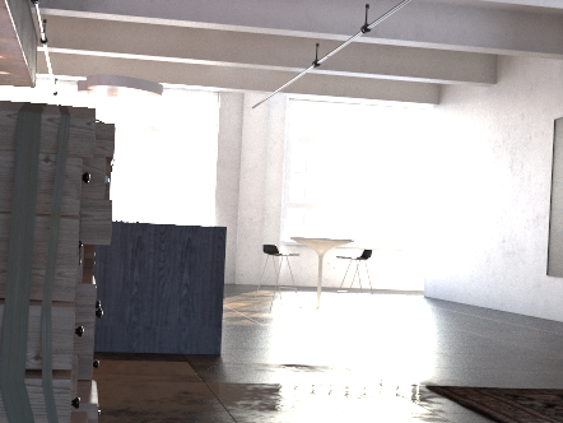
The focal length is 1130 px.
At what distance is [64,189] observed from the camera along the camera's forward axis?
340cm

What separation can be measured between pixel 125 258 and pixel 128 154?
45.5 ft

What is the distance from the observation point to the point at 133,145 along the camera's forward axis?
22.0 meters

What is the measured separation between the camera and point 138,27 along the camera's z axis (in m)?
16.5

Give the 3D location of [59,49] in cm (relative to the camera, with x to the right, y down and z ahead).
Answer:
(-316, -231, 1638)

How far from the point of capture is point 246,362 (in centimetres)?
799

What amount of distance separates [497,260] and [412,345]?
24.1 ft

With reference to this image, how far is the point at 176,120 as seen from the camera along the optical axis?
22.2 meters

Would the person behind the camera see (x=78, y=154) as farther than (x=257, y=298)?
No

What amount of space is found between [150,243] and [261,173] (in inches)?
550

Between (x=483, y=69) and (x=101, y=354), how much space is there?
10775 mm

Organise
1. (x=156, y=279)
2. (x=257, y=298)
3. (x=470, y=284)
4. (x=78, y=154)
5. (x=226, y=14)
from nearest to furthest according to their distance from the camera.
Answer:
(x=78, y=154), (x=156, y=279), (x=226, y=14), (x=257, y=298), (x=470, y=284)

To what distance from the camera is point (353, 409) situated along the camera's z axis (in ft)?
19.4

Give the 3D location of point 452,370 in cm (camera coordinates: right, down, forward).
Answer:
(124, 114, 805)

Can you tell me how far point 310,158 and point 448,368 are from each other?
14965 millimetres

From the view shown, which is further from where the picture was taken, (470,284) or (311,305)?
(470,284)

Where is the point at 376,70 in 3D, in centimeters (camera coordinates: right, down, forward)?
(144, -212, 1711)

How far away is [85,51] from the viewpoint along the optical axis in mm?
16467

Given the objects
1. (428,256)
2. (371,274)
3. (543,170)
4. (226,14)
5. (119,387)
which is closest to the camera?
(119,387)

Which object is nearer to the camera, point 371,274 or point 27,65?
point 27,65

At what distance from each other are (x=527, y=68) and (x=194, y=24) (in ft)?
16.8

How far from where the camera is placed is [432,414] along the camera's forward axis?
5.83 metres

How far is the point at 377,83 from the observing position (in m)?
20.1
